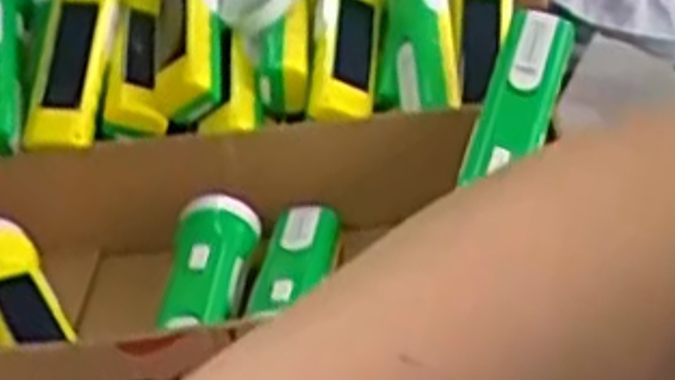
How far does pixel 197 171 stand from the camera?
80.4 cm

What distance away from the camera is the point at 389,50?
82.7 centimetres

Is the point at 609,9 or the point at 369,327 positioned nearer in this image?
the point at 369,327

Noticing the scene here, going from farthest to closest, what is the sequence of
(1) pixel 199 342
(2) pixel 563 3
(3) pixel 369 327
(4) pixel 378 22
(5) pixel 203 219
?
1. (2) pixel 563 3
2. (4) pixel 378 22
3. (5) pixel 203 219
4. (1) pixel 199 342
5. (3) pixel 369 327

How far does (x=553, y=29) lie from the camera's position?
73.7 centimetres

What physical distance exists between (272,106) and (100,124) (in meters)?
0.115

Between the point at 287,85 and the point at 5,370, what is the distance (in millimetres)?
284

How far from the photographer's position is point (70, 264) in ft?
2.720

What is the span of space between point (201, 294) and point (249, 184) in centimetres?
10.5

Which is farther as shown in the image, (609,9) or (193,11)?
(609,9)

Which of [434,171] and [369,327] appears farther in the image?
[434,171]

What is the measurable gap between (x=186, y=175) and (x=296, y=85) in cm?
9.4

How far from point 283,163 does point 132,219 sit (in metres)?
0.110

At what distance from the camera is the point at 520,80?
29.01 inches

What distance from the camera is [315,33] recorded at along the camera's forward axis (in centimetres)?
84.4

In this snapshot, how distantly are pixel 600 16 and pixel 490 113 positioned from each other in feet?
2.500

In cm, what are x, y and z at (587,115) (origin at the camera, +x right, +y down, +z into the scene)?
(24.8, -7.4, 120.2)

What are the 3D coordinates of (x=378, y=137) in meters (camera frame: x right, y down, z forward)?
(0.026, -0.033, 0.773)

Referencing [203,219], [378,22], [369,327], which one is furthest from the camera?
[378,22]

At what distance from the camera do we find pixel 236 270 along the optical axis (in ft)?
2.423

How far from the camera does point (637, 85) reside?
3.790 feet

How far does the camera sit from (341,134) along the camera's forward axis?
775mm

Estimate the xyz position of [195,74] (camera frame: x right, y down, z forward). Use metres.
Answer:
(-0.092, -0.075, 0.799)
